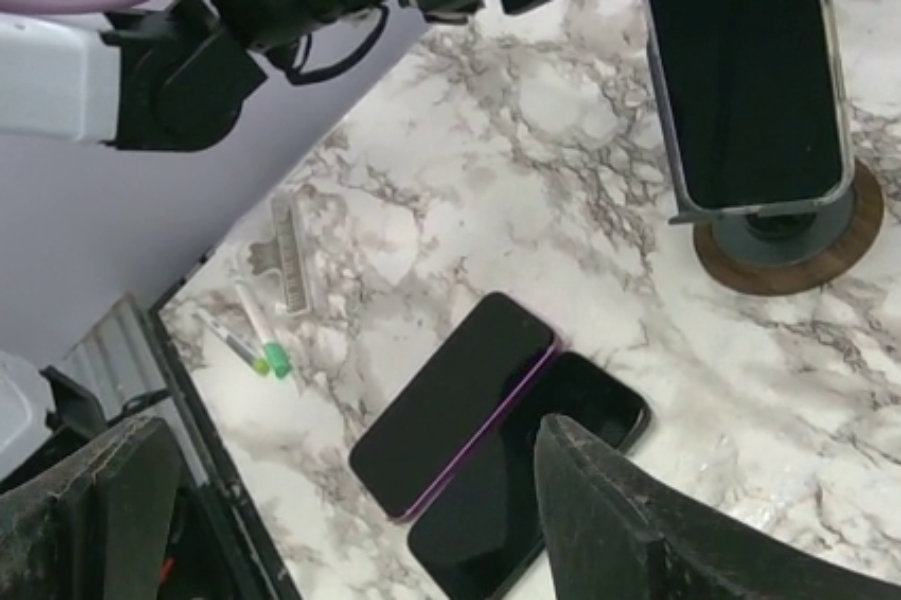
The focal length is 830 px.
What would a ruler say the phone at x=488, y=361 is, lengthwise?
About 14.5 centimetres.

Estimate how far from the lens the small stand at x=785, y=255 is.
About 42.2 centimetres.

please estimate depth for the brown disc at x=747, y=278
About 43.6 centimetres.

